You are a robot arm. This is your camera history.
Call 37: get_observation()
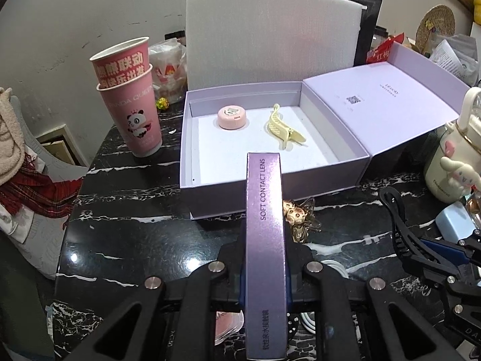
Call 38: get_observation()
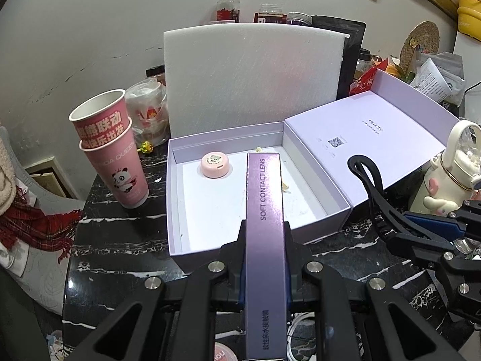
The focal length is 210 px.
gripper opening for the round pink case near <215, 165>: 51 mm
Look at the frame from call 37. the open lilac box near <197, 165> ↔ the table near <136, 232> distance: 126 mm
